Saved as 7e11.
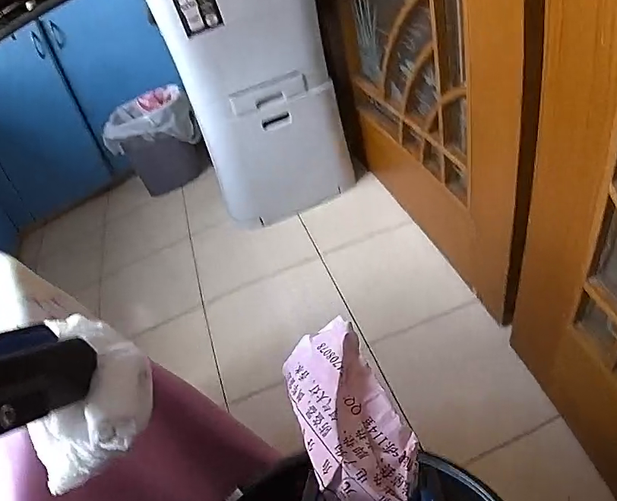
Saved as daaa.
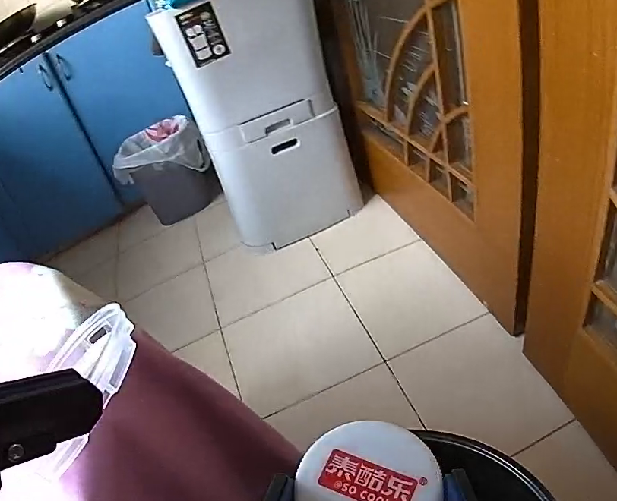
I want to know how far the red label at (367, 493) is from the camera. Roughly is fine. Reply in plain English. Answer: The camera is 10 cm from the red label at (367, 493).
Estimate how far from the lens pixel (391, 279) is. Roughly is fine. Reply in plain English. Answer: Looks like 107 cm.
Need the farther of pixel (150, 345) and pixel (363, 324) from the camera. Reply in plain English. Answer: Farther: pixel (363, 324)
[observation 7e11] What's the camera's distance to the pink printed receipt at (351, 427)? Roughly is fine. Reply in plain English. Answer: It's 11 cm away.
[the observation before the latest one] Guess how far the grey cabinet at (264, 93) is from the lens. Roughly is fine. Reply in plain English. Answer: Roughly 105 cm.
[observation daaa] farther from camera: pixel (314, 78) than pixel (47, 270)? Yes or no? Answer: Yes.
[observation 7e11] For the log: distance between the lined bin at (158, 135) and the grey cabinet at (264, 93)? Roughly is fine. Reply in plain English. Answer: Around 50 cm, point to point.
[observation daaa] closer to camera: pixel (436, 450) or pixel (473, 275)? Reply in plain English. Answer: Pixel (436, 450).
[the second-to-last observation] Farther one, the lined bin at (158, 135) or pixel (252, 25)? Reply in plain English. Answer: The lined bin at (158, 135) is more distant.
